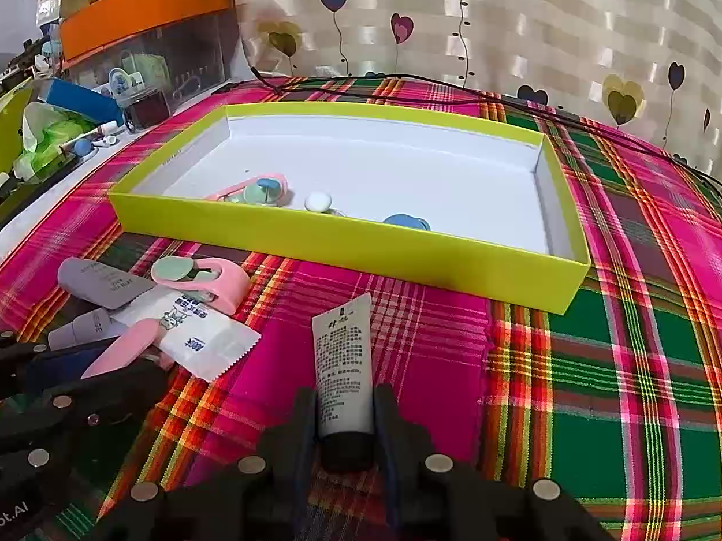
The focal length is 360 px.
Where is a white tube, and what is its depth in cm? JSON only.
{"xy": [346, 366], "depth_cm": 12.4}
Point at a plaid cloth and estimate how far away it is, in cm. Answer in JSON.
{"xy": [637, 390], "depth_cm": 12.0}
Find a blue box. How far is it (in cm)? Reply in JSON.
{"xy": [80, 98], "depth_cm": 33.9}
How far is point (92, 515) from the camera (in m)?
0.10
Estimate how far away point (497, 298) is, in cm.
15.8
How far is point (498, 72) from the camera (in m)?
0.38
